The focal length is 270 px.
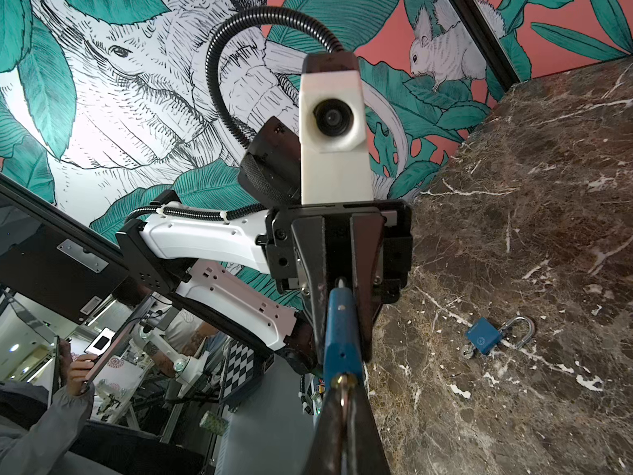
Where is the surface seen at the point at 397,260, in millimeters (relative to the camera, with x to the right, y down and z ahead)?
(58, 16, 191)

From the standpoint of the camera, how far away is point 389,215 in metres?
0.18

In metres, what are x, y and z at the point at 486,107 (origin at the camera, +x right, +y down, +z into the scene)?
(0.486, -0.345, 0.742)

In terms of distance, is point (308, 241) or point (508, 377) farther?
point (508, 377)

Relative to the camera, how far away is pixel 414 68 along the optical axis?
0.70 m

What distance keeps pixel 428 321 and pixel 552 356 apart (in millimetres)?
186

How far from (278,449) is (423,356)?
37.1 centimetres

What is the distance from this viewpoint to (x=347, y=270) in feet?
0.51

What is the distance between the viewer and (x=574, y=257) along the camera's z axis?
1.040 feet

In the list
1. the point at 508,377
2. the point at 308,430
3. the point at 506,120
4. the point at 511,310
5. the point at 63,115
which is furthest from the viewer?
the point at 63,115

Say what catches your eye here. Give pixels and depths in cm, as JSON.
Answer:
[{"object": "key", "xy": [342, 388], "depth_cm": 8.2}]

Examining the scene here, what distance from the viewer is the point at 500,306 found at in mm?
359

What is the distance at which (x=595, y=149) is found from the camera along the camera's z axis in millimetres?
382

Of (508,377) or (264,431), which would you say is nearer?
(508,377)

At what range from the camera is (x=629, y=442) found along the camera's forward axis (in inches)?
7.86

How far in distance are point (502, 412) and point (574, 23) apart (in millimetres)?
682

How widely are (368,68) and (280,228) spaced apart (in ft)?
2.15

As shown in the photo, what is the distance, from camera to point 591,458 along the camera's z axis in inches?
8.33
